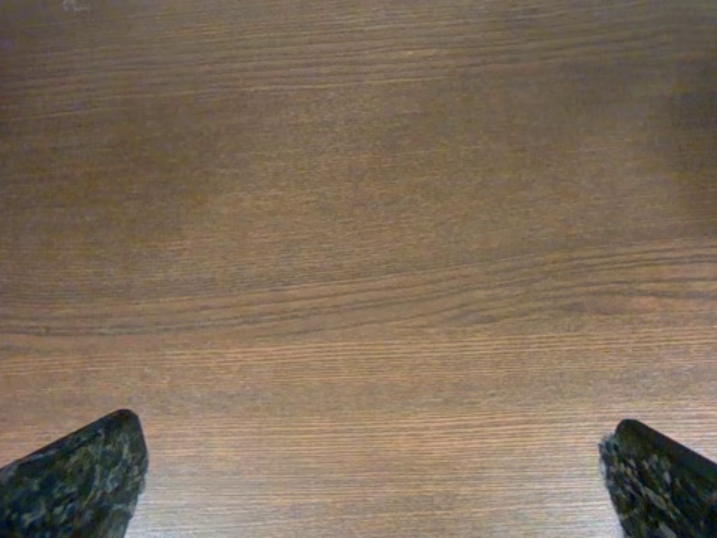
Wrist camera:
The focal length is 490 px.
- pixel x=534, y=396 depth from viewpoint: 28.7 cm
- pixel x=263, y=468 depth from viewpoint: 30.3 cm
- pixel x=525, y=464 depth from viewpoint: 28.2 cm
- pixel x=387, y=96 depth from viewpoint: 33.4 cm
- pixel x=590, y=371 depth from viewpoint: 28.5 cm
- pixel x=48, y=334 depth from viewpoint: 33.8 cm
